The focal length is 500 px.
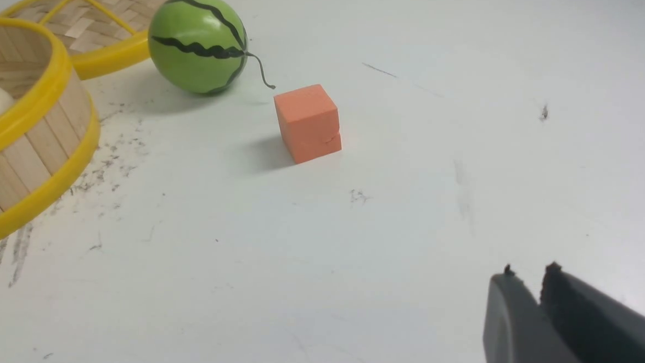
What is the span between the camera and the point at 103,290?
281 mm

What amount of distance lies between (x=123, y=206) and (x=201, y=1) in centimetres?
16.3

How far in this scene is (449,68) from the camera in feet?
1.36

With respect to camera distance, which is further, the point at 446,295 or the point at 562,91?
the point at 562,91

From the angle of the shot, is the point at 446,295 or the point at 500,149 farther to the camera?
the point at 500,149

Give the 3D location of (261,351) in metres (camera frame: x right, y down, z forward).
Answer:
(-0.030, 0.083, 0.243)

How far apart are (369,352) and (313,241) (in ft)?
0.25

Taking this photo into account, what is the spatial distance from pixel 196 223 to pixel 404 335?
147 mm

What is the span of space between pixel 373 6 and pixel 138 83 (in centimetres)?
24.4

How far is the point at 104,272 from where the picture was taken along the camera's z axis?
29.0 cm

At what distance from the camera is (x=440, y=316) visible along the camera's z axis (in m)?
0.24

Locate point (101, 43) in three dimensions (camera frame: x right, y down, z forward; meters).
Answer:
(-0.203, -0.127, 0.467)

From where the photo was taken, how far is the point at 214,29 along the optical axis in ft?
1.23

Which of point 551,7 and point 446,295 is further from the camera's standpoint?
point 551,7

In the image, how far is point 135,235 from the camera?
309 mm

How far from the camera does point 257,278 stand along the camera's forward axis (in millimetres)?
275

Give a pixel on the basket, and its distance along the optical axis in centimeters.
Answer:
(32, 132), 31.5 centimeters

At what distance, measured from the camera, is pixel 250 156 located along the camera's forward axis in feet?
1.16
